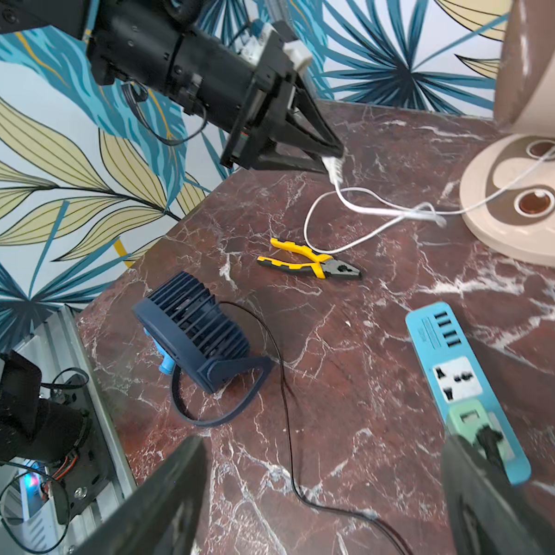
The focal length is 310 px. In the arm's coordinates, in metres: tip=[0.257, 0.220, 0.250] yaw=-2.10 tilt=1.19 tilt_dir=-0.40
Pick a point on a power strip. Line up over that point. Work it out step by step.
Power strip: at (458, 379)
Spot straight below the gripper: (407, 520)
Offset right in the picture ≈ 0.065 m
Offset up in the picture ≈ 0.096 m
Picture right, in the arm's axes = (cos(yaw), sin(yaw)) = (cos(-2.10), sin(-2.10)) = (-0.505, -0.863)
Picture up, in the arm's axes = (-sin(yaw), cos(yaw)) = (0.863, -0.505)
Move = offset right · picture right + offset up · picture up = 0.065 · (-0.505, -0.863) + 0.096 · (0.863, -0.505) = (0.050, -0.105) m
Target = tip + move = (0.257, 0.220) + (0.050, -0.105) = (0.307, 0.115) m
Distance to move = √(0.050² + (-0.105)²) = 0.116 m
Lined up already (within 0.02 m)? 0.116 ≥ 0.02, so no
